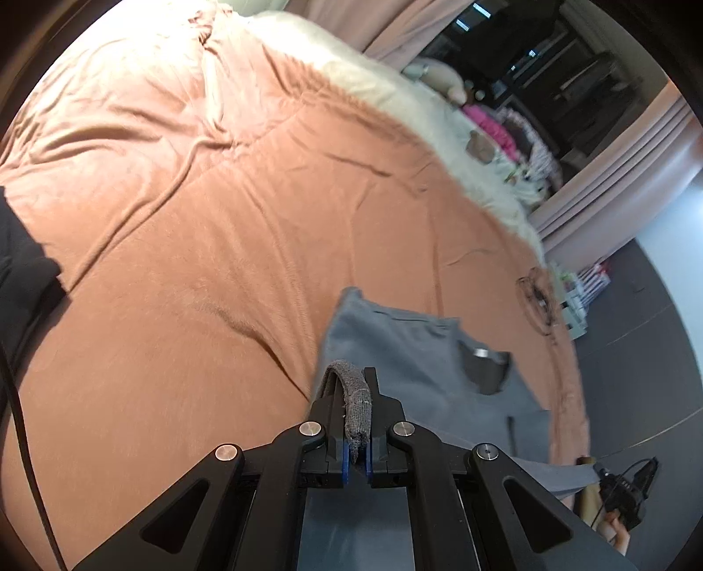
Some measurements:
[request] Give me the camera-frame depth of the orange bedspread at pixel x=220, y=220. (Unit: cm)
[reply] The camera is 28 cm from the orange bedspread at pixel x=220, y=220.
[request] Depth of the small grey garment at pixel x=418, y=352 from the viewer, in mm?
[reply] Close to 335 mm.
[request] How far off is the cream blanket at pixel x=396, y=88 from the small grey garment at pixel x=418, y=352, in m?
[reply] They're about 0.81 m apart.
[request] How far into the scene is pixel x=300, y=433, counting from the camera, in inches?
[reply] 3 in from the camera.
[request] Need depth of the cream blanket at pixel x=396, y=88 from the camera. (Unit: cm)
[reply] That's 65 cm.
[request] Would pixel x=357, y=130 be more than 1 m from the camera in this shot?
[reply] No
